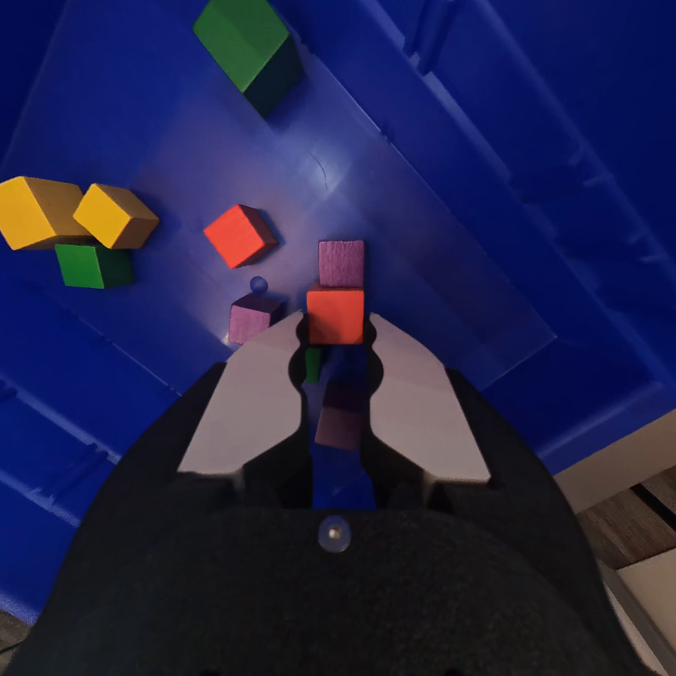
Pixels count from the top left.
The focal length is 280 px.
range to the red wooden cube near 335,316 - 0.13 meters
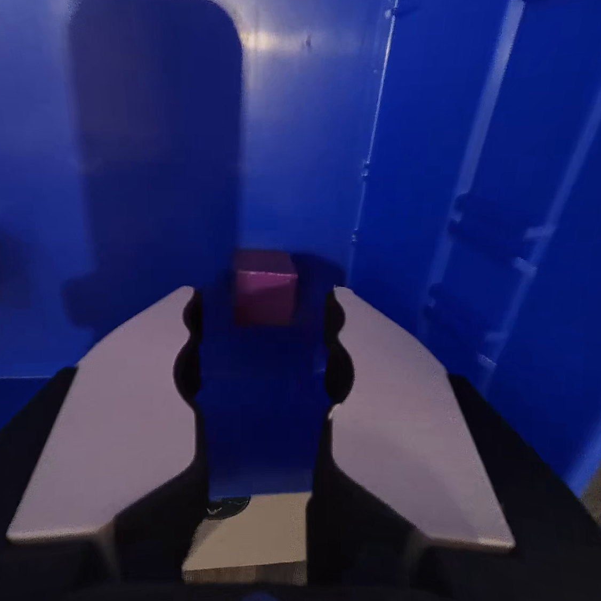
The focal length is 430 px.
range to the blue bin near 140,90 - 0.13 meters
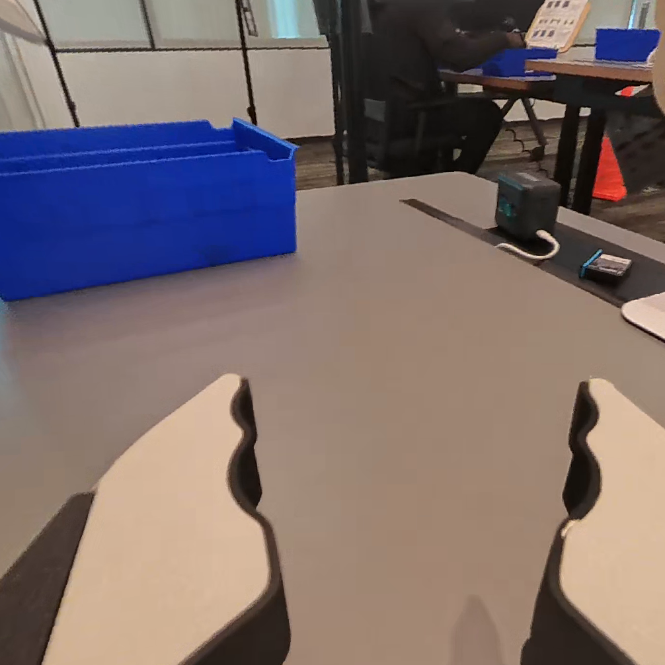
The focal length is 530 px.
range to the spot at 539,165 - 4.52 meters
